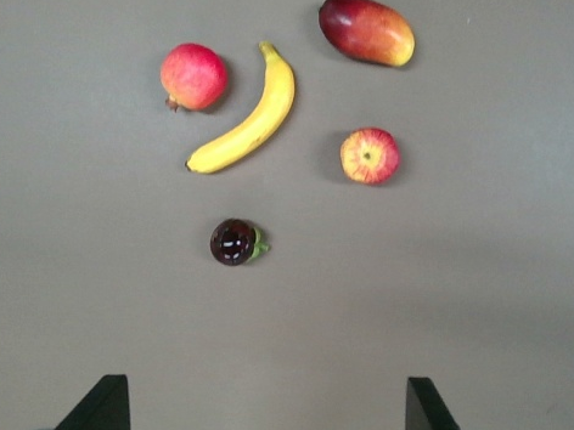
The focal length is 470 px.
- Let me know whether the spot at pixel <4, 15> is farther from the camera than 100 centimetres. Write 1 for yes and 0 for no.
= 0
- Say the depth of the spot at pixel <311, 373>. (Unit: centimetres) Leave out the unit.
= 65.8
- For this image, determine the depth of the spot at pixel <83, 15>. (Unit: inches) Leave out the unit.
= 25.1
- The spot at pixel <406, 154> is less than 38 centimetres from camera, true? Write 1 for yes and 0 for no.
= 0
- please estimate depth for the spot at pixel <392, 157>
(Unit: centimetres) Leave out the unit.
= 55.6
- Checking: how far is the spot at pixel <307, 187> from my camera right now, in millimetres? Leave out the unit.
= 632
